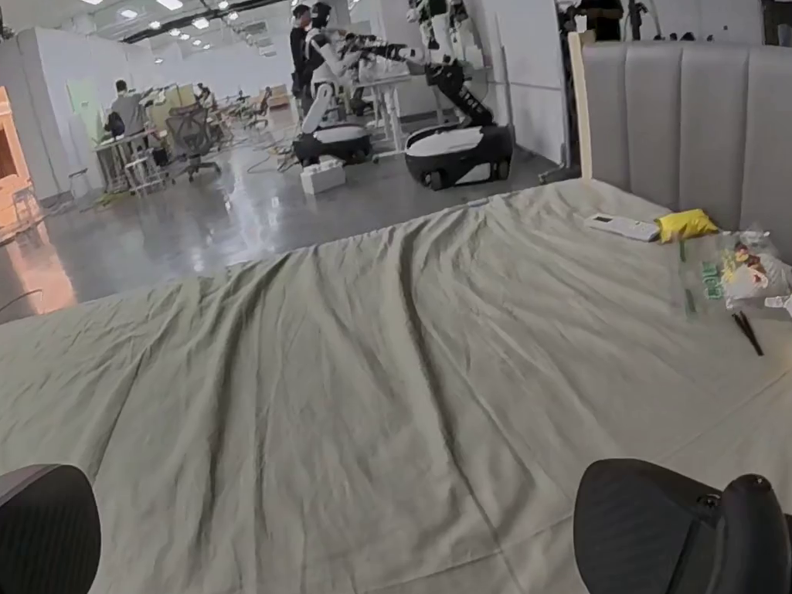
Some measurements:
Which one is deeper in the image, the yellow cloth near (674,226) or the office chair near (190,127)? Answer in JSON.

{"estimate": "office chair"}

